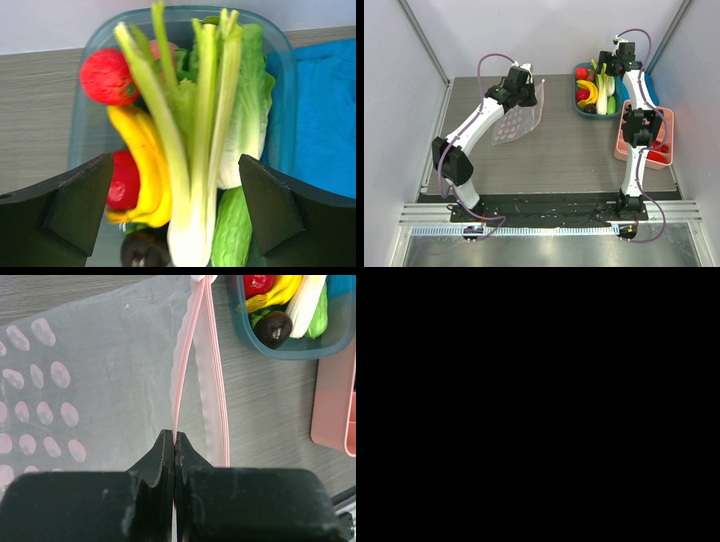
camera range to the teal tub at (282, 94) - 238 mm
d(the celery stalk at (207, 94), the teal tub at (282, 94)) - 107 mm
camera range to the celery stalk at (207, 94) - 181 mm
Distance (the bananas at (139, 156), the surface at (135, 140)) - 19 mm
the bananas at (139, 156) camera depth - 244 mm
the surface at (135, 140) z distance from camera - 249 mm
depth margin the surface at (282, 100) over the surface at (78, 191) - 139 mm
